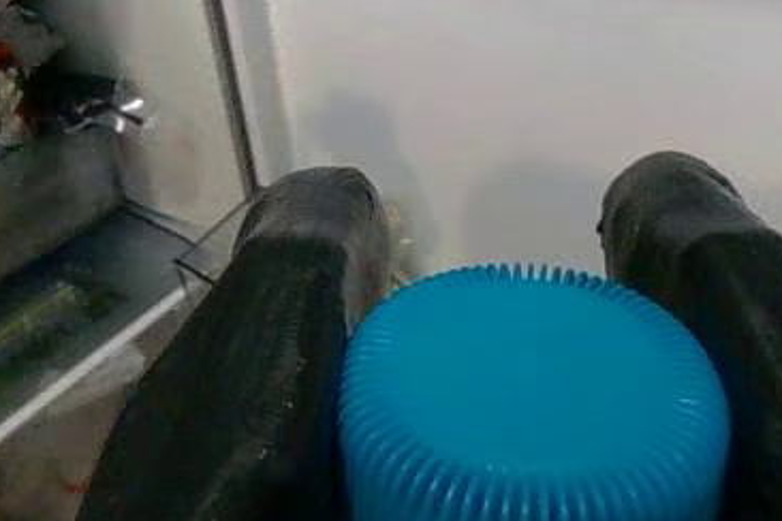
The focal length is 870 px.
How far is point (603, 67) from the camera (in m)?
0.39
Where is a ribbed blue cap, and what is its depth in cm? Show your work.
Position in the image: (535, 417)
Opposite edges: (346, 461), (724, 468)
Size in pixels = sqrt((724 - 346)^2 + (468 - 461)^2) = 378 px
True size ≈ 2.7 cm
Distance = focal length * true size / size in pixels = 870 * 2.7 / 378 = 6.2 cm
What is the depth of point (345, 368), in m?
0.07
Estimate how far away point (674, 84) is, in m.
0.37
